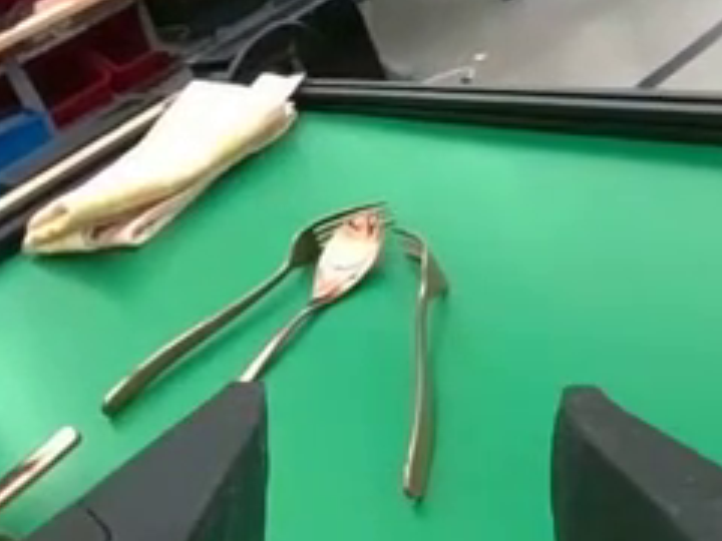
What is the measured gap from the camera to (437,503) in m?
0.327

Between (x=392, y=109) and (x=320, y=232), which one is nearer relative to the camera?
(x=320, y=232)

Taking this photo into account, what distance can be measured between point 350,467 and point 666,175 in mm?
210

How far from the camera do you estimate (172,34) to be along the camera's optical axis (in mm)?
3481

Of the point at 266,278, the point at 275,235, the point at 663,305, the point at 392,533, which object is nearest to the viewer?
the point at 392,533

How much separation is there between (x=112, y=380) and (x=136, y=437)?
2.64 inches

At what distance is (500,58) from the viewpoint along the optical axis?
3429 millimetres

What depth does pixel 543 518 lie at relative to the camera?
303mm

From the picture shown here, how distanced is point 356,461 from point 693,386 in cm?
12.1

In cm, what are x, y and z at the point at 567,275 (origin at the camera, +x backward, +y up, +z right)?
(-41.6, -0.2, 8.7)

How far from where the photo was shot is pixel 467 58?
3.536 metres

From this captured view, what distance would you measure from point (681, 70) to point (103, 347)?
2.518 meters

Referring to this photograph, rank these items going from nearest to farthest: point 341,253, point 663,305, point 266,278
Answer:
point 663,305
point 341,253
point 266,278

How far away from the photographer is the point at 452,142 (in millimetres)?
589

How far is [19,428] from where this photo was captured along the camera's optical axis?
49.1cm

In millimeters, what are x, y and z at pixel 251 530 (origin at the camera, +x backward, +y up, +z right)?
(-91, -24, -10)

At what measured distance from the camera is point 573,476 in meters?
0.097

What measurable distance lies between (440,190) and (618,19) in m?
3.006

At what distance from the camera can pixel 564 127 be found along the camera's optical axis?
541mm

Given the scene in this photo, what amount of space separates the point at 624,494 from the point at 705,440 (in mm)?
238

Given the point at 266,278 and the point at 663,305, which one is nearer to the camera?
the point at 663,305

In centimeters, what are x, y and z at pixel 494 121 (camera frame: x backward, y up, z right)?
(-58.8, 9.0, 8.0)
